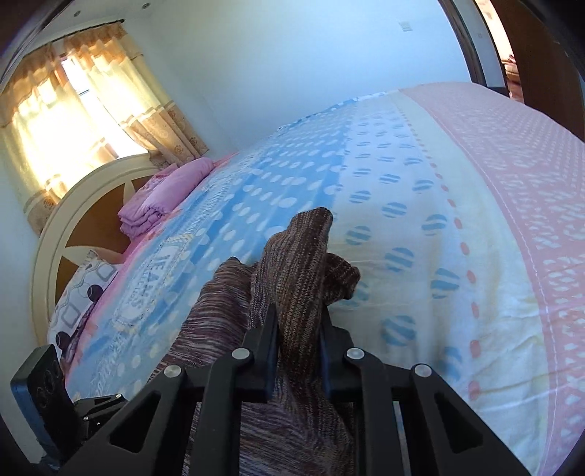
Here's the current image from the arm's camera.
How far back from the lens is the spot at pixel (133, 329) in cm? Answer in JSON.
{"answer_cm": 36}

the depth at the folded pink blanket at (164, 197) in cm? Answer in JSON.
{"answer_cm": 96}

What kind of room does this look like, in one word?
Bedroom

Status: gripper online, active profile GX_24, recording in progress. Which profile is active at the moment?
GX_24

closer one? the spot at pixel (173, 214) / the spot at pixel (124, 177)
Answer in JSON.
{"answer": "spot at pixel (173, 214)"}

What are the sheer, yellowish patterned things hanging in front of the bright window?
Curtains

What's the z-distance of the spot at pixel (234, 109) from the camera in cm? Answer in JSON.
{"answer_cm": 190}

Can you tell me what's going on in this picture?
A black gripper is holding up a piece of dark brown fabric over a bed covered in a blue, white and pink patterned sheet.

